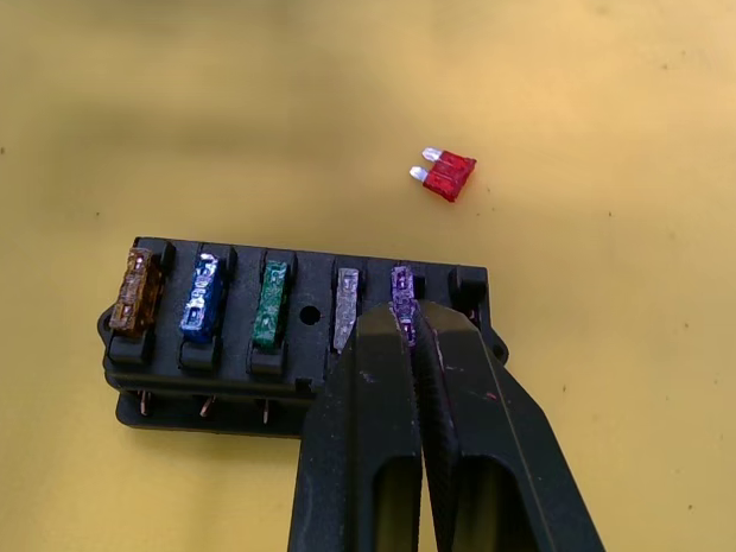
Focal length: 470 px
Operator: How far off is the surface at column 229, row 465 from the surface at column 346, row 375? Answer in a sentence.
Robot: A string stretched from the surface at column 346, row 375 to the surface at column 229, row 465 would measure 6.2 centimetres.
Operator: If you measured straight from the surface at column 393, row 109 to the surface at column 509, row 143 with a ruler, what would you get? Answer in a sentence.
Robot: A straight line from the surface at column 393, row 109 to the surface at column 509, row 143 would be 4.3 centimetres long.
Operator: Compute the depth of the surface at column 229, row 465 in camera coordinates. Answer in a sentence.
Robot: In camera coordinates, the surface at column 229, row 465 has a depth of 11.4 centimetres.
